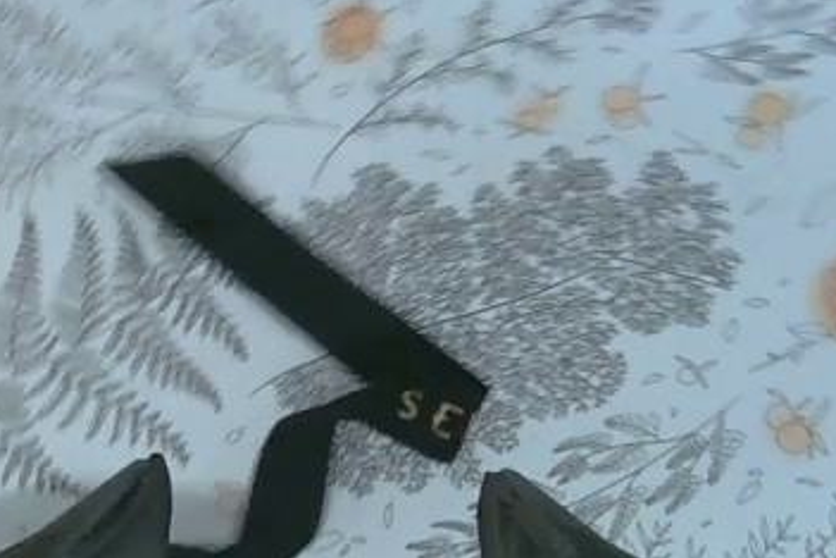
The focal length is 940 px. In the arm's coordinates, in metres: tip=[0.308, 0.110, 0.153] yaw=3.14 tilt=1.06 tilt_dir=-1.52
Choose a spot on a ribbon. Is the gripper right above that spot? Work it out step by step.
Ribbon: at (294, 292)
Going straight down, the gripper lands at: (372, 517)
Offset right in the image ≈ -0.024 m
Offset up in the image ≈ 0.072 m
Image right, in the arm's axes = (cos(yaw), sin(yaw)) = (cos(3.14), sin(3.14)) = (-1.000, 0.002)
Image up, in the arm's axes = (-sin(yaw), cos(yaw)) = (-0.002, -1.000)
Move = offset right × image right + offset up × image up = -0.024 × (-1.000, 0.002) + 0.072 × (-0.002, -1.000) = (0.024, -0.072) m
New position = tip + move = (0.308, 0.110) + (0.024, -0.072) = (0.332, 0.038) m
Length of the move = √(0.024² + (-0.072)²) = 0.076 m
Lined up (within 0.02 m)? 0.076 ≥ 0.02, so no
